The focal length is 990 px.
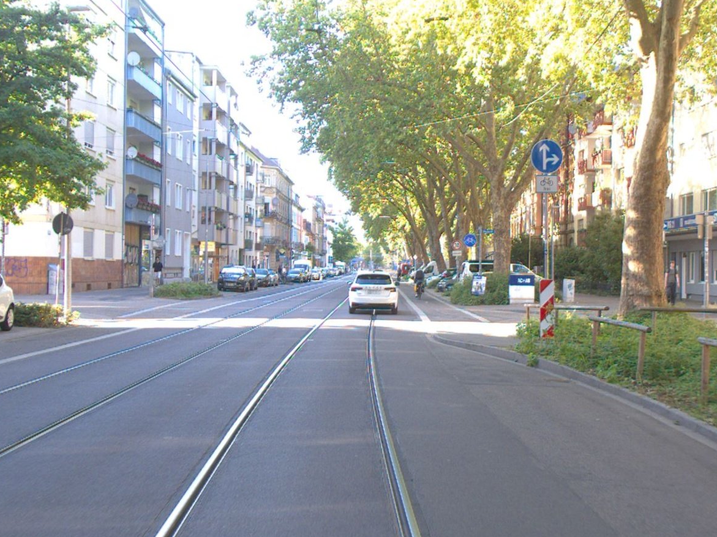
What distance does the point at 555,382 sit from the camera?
14387 mm

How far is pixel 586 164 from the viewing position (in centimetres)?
7698

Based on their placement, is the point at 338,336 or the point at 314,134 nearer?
the point at 338,336

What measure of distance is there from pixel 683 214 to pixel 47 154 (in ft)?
109

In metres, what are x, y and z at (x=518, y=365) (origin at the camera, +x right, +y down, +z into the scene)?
(2.83, 1.62, 17.30)

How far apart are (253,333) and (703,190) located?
34715 millimetres

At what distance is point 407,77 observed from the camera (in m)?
44.8

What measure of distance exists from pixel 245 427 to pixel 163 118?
62183mm

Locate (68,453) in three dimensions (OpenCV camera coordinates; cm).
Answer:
(-239, 146, 825)

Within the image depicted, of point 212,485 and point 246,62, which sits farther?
point 246,62

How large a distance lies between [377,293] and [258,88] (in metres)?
20.2

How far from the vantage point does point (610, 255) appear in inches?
2275

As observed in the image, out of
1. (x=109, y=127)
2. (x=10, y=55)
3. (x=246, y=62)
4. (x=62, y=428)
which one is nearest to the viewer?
(x=62, y=428)

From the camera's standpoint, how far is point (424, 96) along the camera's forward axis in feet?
141

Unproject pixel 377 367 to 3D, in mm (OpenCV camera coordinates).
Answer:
(302, 1485, 15555)

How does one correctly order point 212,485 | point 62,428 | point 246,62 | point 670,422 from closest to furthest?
point 212,485 → point 62,428 → point 670,422 → point 246,62

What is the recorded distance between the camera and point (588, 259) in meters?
64.5

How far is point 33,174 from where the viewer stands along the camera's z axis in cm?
2567

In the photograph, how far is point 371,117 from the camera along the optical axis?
4946 cm

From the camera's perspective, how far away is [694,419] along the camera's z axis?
10.5m

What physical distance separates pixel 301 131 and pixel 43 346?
31.1 meters

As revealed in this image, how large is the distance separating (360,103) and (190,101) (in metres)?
34.5

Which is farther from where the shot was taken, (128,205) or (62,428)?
(128,205)
